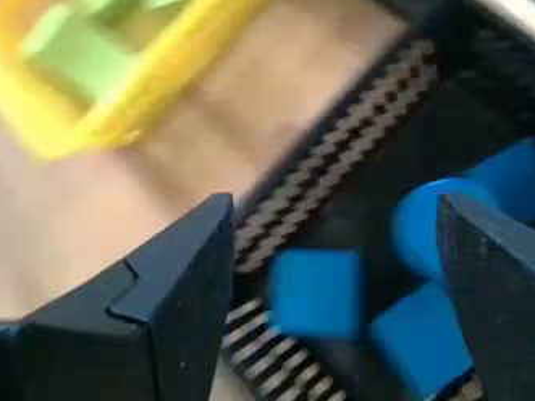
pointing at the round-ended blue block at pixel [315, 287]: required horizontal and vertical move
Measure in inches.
0.0 left, then 2.7 down

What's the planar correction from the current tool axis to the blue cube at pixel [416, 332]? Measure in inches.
1.3 right, then 3.0 down

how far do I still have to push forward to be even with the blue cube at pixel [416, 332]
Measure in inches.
2.0

